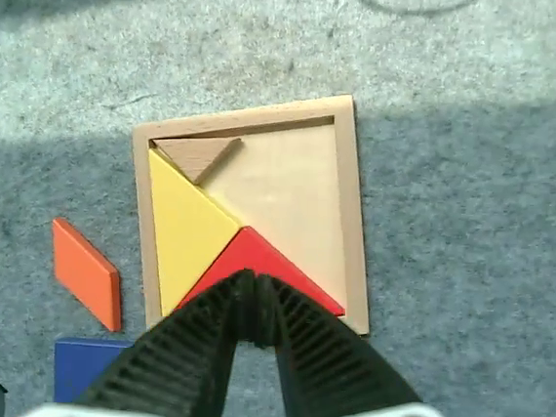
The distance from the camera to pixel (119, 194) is 257 mm.
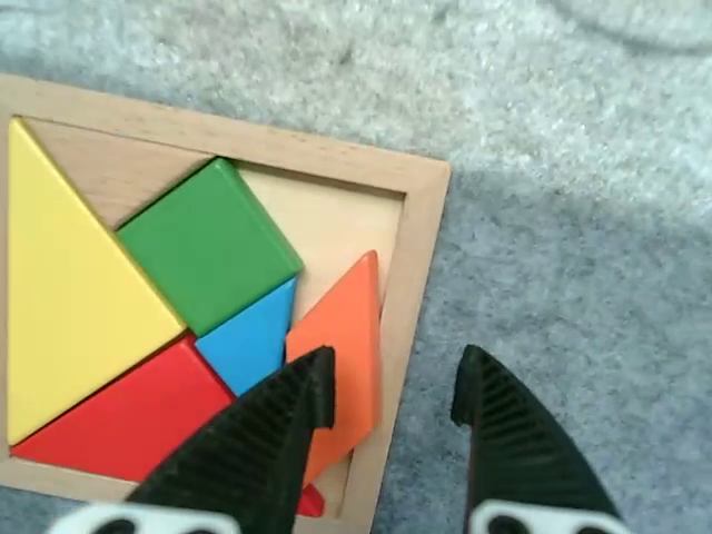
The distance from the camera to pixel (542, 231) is 138 mm.
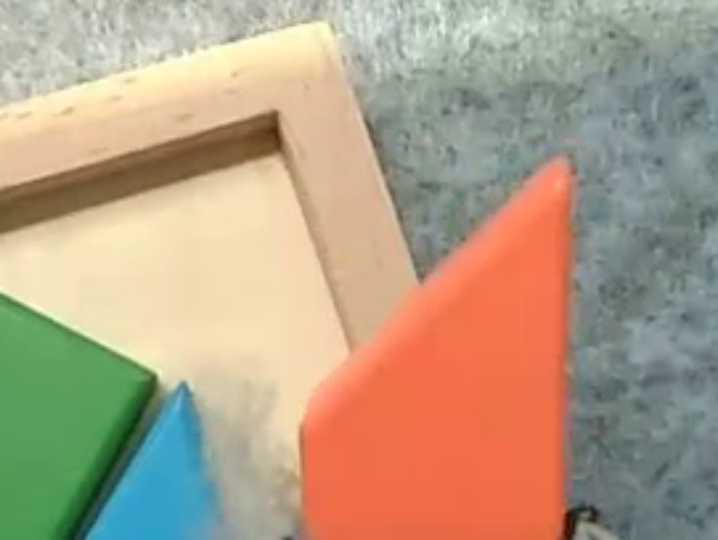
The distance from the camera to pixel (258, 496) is 145 mm.
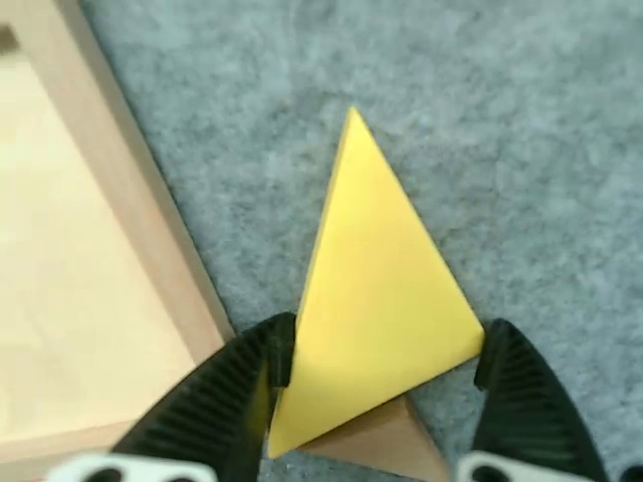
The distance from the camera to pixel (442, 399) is 133 mm.
